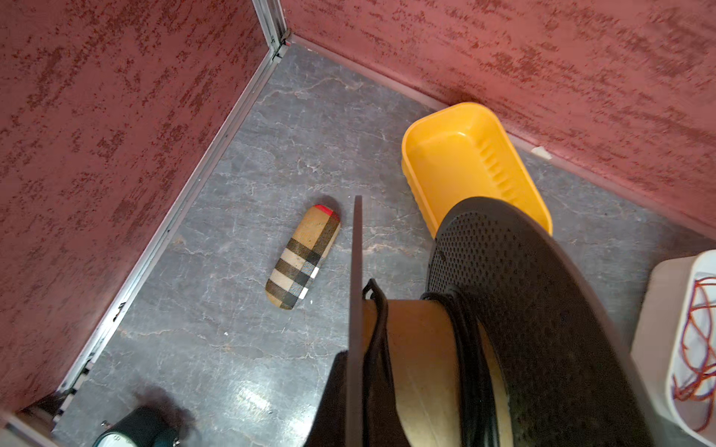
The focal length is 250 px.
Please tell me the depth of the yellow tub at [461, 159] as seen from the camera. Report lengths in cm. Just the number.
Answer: 44.8
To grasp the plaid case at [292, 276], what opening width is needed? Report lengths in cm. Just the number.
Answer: 5.7
